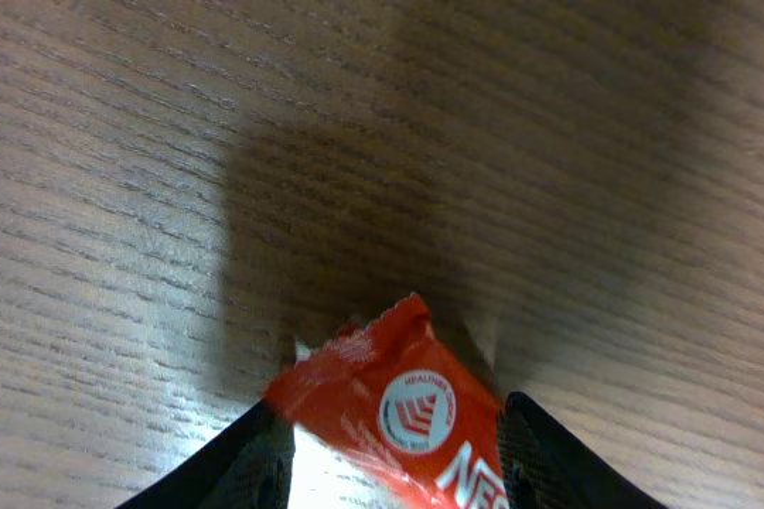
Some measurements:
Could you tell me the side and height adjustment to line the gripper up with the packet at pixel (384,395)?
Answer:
left by 0.0 centimeters; up by 0.9 centimeters
